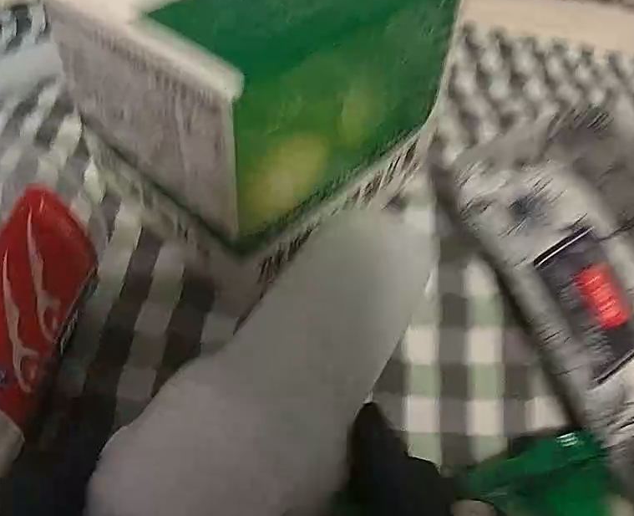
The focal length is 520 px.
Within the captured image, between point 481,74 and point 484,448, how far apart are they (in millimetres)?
176

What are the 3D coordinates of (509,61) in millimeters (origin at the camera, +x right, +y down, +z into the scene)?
(101, -99, 238)

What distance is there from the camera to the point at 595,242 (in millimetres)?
132

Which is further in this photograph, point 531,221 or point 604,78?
point 604,78

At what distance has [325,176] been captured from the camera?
0.122 meters

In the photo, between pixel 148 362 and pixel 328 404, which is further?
pixel 148 362

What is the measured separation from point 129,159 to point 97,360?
0.179 feet

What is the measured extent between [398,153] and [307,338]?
0.234ft

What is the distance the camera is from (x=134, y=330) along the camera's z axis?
0.133 metres

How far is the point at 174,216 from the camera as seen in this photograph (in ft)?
0.420

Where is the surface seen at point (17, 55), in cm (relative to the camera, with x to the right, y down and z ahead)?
(-13.5, -9.7, 19.7)

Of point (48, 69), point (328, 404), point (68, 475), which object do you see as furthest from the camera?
point (48, 69)

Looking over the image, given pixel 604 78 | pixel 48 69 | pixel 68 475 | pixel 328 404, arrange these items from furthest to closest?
pixel 604 78
pixel 48 69
pixel 328 404
pixel 68 475

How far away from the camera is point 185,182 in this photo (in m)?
0.110

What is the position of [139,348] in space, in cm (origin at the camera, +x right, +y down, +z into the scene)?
(-4.7, 2.4, 13.0)

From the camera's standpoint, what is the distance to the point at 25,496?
2.71 inches

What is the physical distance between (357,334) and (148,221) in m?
0.078

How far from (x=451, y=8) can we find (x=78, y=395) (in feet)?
0.465

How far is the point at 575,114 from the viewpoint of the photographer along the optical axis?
0.133 metres

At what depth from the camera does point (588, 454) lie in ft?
0.372

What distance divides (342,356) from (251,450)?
0.029 m

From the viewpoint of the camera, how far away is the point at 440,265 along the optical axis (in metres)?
0.153

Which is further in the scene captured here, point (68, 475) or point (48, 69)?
point (48, 69)
